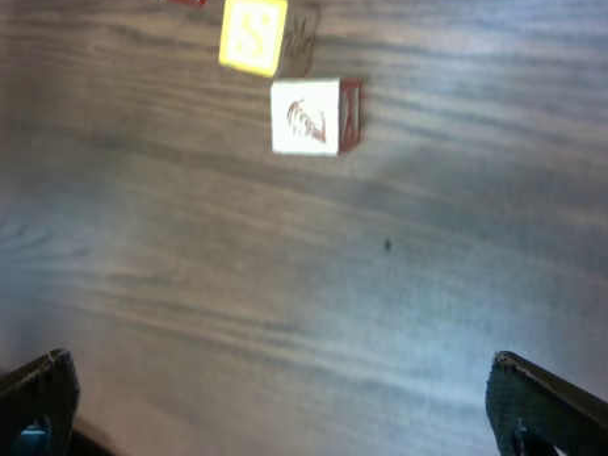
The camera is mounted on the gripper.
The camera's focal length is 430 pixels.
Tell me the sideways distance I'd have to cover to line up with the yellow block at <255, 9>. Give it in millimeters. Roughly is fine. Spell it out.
left eleven millimetres
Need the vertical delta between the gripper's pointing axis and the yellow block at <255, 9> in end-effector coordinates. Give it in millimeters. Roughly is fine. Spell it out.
up seventy-six millimetres
